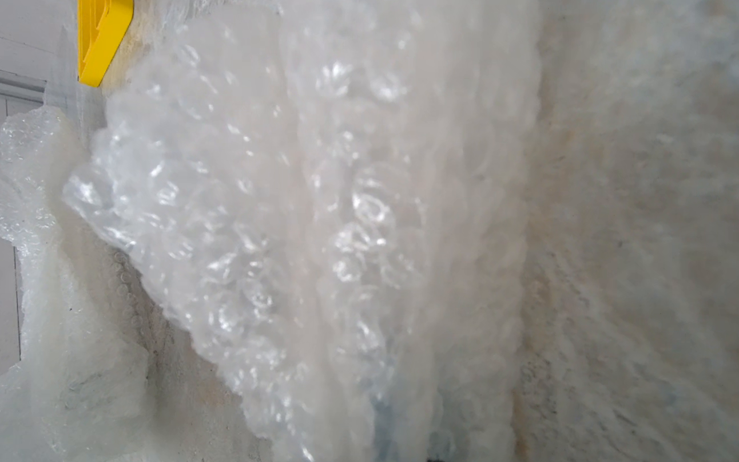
Looking at this photo, is pixel 514,380 or pixel 9,335 farther from where the picture was taken? Tell me briefly.
Answer:
When pixel 514,380 and pixel 9,335 are compared by camera distance, the farther is pixel 9,335.
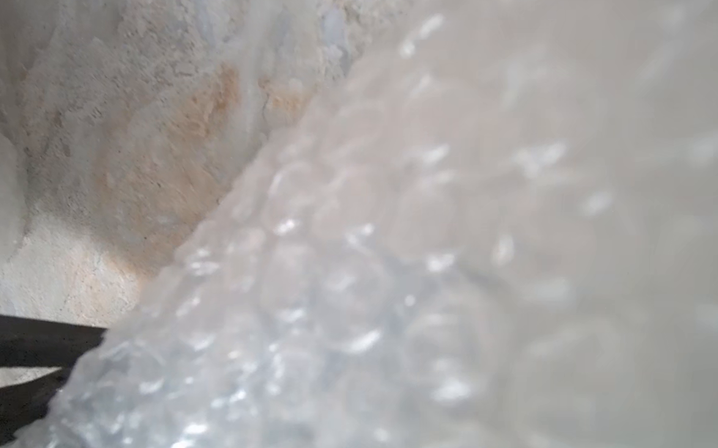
Looking at this photo, is pixel 261,62 or pixel 126,297 farther from where the picture was taken? Tell me briefly.
Answer:
When pixel 261,62 and pixel 126,297 are compared by camera distance, the farther is pixel 126,297.
